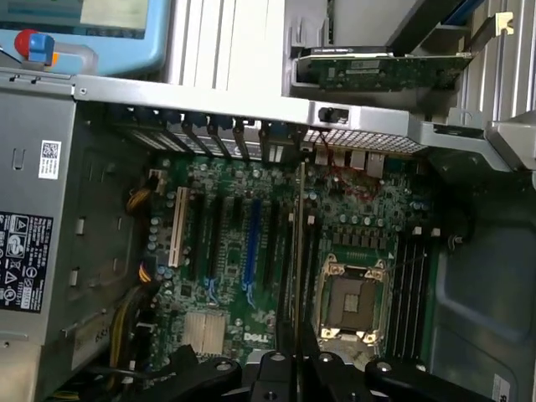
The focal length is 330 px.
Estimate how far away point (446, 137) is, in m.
0.23
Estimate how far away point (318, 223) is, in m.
0.36
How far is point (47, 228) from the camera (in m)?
0.22
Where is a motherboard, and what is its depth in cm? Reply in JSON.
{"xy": [220, 249], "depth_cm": 36.7}
